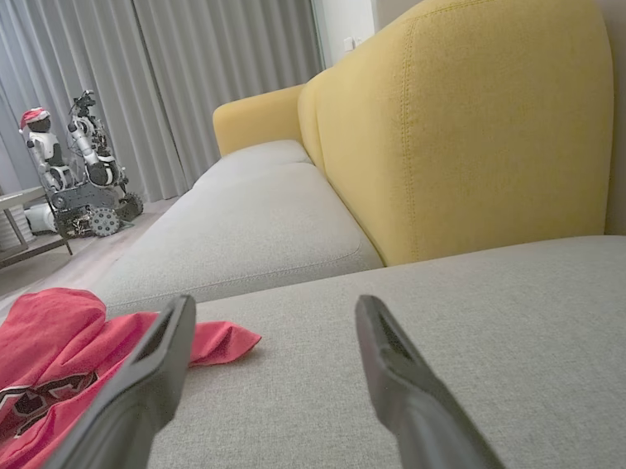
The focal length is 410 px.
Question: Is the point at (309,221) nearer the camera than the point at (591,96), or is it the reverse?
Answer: point at (591,96)

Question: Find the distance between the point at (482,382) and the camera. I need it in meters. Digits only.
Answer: 0.281

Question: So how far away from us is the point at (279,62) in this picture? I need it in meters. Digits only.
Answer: 3.568

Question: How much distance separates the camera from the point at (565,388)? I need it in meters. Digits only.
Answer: 0.267

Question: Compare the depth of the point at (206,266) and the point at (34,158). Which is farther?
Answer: point at (34,158)

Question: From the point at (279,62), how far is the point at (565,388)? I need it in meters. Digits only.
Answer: 3.670

